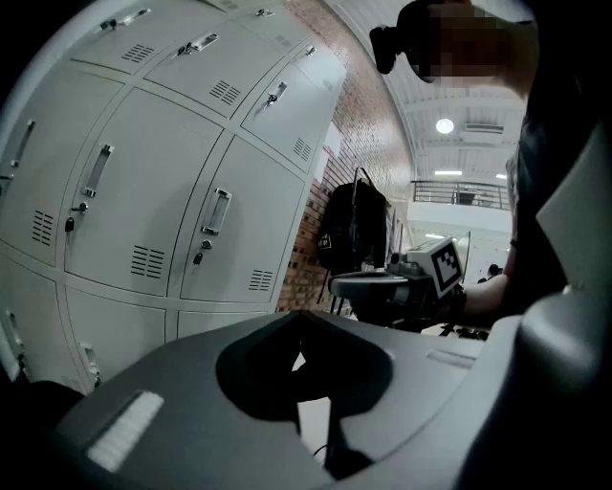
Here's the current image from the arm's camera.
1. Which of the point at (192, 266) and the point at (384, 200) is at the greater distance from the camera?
the point at (384, 200)
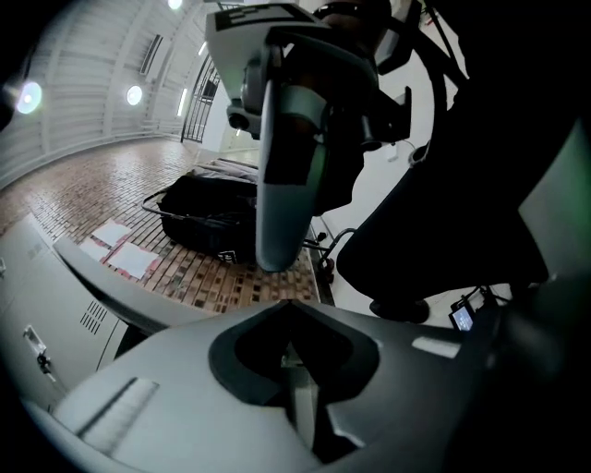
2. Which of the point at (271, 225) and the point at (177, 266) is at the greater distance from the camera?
the point at (177, 266)
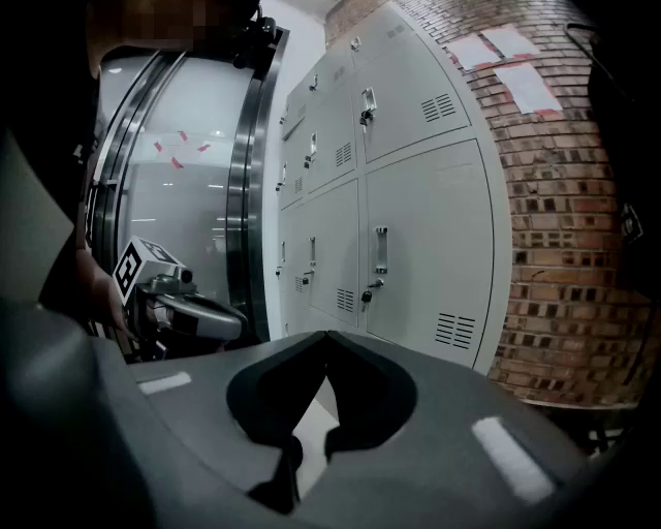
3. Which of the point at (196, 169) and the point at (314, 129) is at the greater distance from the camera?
the point at (196, 169)
